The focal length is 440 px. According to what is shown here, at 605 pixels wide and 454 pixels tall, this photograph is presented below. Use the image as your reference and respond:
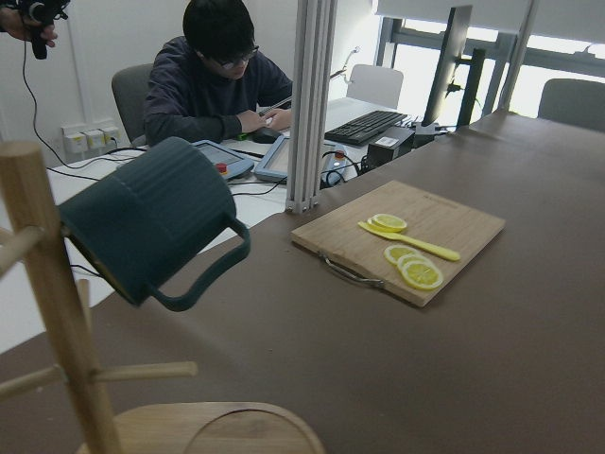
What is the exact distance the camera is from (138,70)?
1.664 m

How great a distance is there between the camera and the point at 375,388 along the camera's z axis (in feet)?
1.548

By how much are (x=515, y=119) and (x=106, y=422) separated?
5.082ft

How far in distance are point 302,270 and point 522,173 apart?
699 millimetres

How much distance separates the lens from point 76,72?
2.328 meters

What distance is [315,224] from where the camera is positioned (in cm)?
73.6

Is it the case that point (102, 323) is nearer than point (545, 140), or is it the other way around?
point (102, 323)

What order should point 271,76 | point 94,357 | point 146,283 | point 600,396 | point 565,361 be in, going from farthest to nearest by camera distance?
point 271,76 → point 565,361 → point 600,396 → point 94,357 → point 146,283

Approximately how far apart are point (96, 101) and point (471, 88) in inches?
80.09

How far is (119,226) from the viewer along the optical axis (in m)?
0.251

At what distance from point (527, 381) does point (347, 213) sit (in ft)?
1.282

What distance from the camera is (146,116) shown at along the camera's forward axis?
1.305 meters

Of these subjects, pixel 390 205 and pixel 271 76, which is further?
pixel 271 76

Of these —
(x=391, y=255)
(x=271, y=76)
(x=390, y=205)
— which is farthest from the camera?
(x=271, y=76)

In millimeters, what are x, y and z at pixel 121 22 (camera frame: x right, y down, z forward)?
(-992, -1134, 2397)

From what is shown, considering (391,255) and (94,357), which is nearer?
(94,357)

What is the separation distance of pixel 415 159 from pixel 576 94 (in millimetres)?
1586

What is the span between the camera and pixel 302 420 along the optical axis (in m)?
0.432

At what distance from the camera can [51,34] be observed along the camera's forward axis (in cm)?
110.9

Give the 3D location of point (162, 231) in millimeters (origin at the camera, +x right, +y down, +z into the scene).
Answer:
(-83, 1, 258)

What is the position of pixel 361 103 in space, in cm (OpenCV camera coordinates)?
(26.4, -56.9, 198.5)

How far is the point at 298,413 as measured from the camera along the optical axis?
1.438 feet

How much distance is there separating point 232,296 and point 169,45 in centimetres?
113.5
